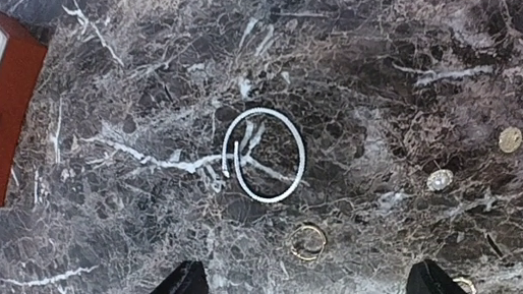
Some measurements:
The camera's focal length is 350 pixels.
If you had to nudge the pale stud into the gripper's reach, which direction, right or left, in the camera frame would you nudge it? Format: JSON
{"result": "left"}
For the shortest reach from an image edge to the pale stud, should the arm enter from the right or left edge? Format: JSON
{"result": "right"}
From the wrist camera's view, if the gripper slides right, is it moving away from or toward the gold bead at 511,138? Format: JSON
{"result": "toward"}
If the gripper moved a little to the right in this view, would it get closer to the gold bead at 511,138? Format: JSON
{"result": "yes"}
